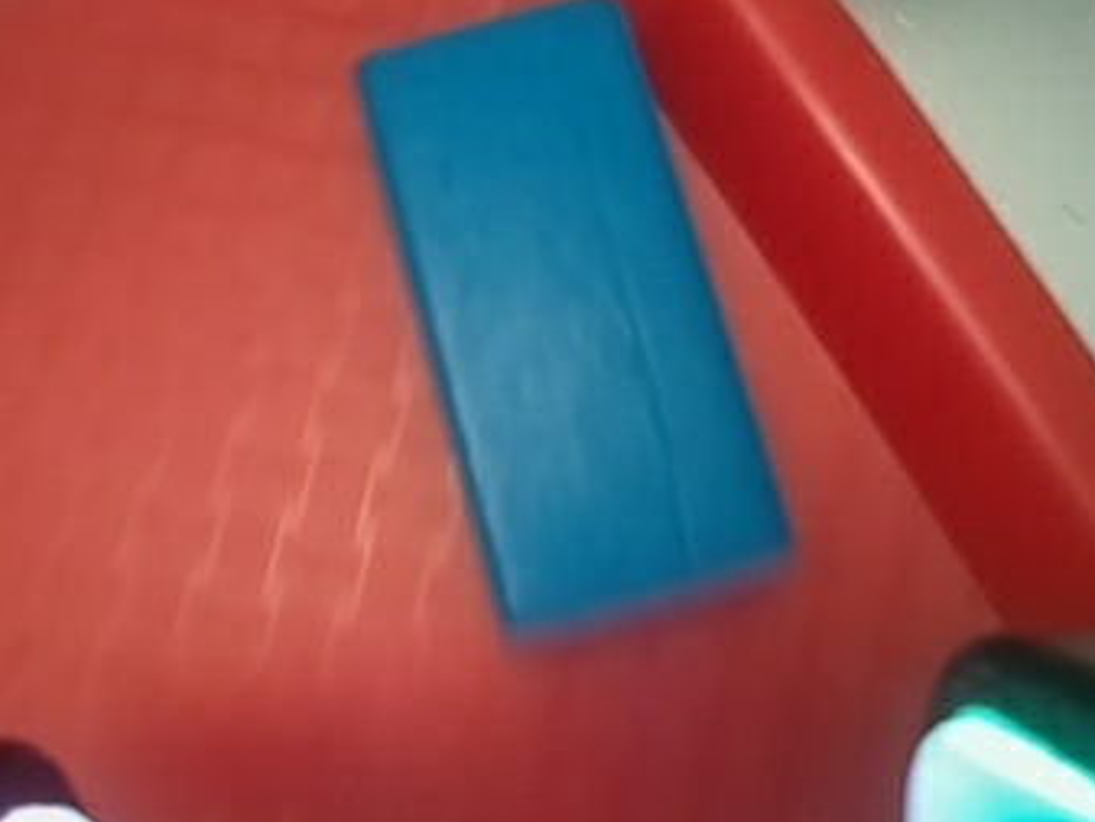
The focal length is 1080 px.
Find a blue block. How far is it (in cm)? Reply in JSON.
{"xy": [592, 398], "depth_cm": 11.2}
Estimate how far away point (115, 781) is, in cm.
11.8
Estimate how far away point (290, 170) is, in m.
0.129
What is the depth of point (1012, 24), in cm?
14.0
